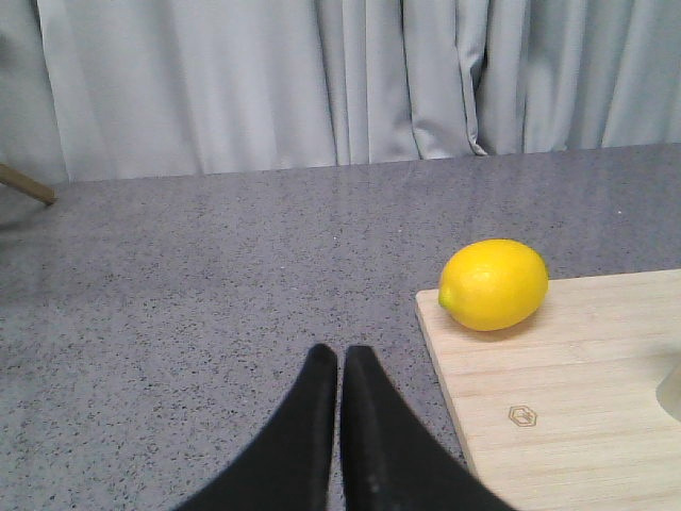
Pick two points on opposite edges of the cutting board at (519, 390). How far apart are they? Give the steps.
True size ≈ 13.7 cm
Endpoints: (443, 390), (654, 390)
Apparent size = 654 − 443 = 211 px
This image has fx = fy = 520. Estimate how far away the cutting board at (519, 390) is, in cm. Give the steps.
Distance from the camera = focal length × true size / apparent size = 520 × 13.7 / 211 = 33.8 cm
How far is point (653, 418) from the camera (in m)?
0.328
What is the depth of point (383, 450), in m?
0.072
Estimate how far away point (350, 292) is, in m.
0.484
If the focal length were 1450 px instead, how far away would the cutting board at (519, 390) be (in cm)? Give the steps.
Distance from the camera = focal length × true size / apparent size = 1450 × 13.7 / 211 = 94.1 cm
